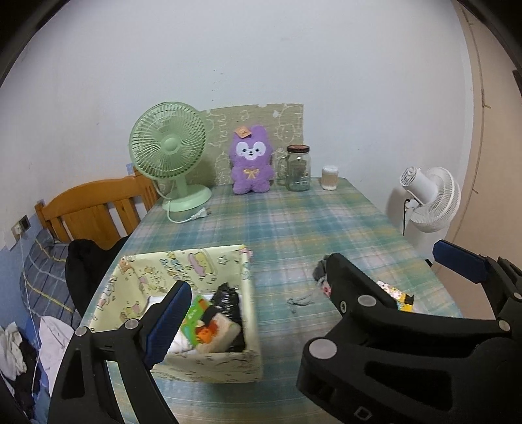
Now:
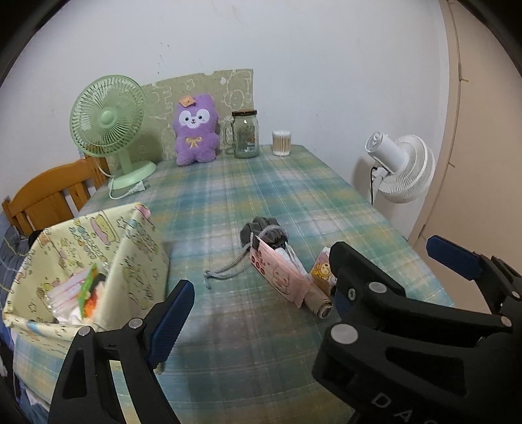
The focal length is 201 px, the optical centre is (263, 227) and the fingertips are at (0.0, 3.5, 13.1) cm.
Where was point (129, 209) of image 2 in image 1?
[233, 249]
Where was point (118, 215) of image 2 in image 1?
[221, 254]
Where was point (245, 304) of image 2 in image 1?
[323, 324]
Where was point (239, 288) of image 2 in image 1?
[317, 312]
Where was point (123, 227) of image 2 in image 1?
[224, 264]
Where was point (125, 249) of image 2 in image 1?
[251, 289]
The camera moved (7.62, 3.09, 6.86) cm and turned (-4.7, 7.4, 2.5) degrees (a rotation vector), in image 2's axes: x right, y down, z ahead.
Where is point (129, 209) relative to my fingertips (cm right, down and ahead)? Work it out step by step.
In image 1: (233, 249)
Lens distortion: too large to triangulate
Depth by eye ≈ 18.5 cm
Right of the camera ≈ -14.7 cm
Down from the camera ≈ -2.1 cm
Offset = (right, down, depth) - fingertips = (-14.7, -2.1, 18.5) - (0.0, 3.5, 13.1) = (-14.7, -5.6, 5.4) cm
Is that point where the fingertips would close? no
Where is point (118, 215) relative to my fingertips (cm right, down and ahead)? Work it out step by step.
In image 1: (221, 254)
Lens distortion: too large to triangulate
Depth by eye ≈ 18.4 cm
Right of the camera ≈ -16.3 cm
Down from the camera ≈ -1.4 cm
Offset = (right, down, depth) - fingertips = (-16.3, -1.4, 18.4) - (0.0, 3.5, 13.1) = (-16.3, -4.9, 5.3) cm
Is that point where the fingertips would close? no
